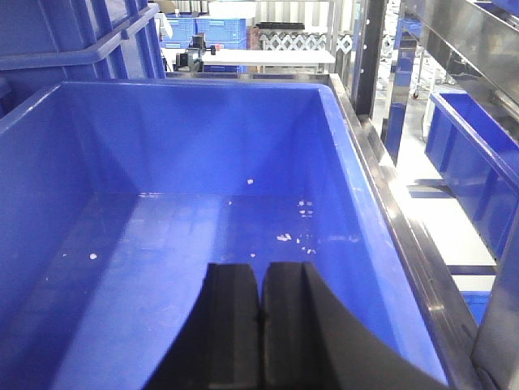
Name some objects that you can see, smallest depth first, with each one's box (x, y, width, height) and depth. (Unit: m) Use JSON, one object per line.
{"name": "blue plastic bin", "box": [0, 0, 165, 110], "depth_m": 0.505}
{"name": "blue plastic bin", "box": [0, 80, 444, 310], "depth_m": 0.582}
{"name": "blue plastic bin", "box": [426, 93, 93, 165], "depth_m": 0.858}

